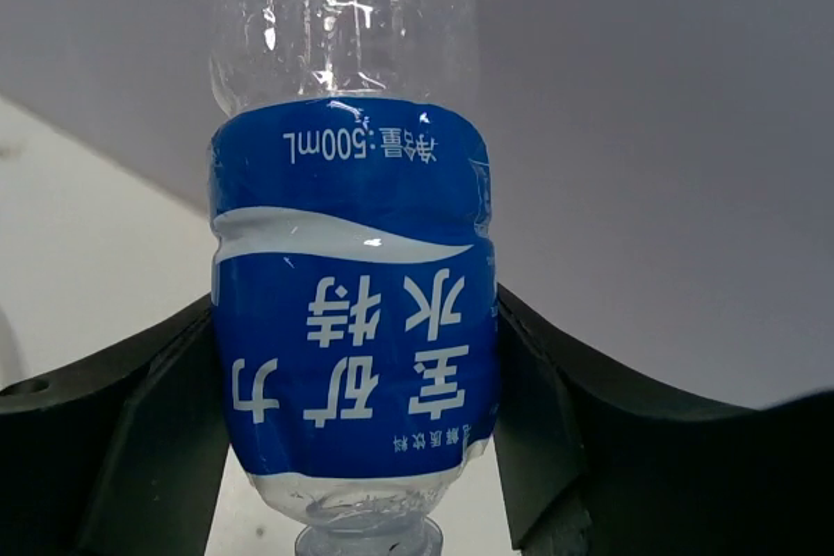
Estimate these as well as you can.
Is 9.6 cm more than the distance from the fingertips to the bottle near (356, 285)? yep
